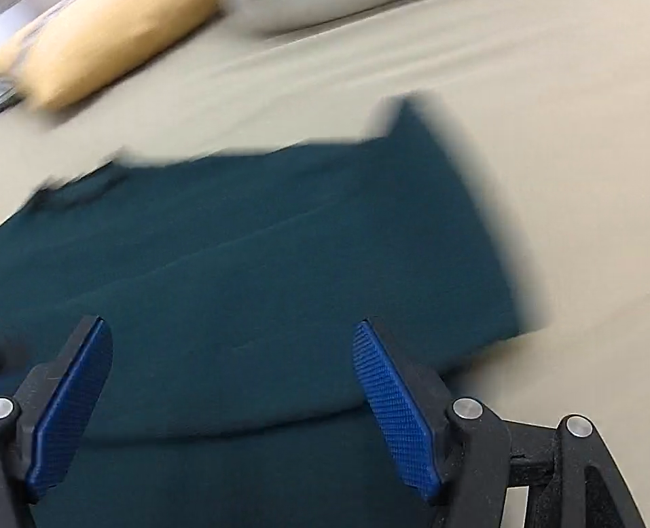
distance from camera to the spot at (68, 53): 16.7 inches
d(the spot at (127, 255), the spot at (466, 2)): 16.7 inches
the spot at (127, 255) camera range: 9.7 inches
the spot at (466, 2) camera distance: 15.0 inches
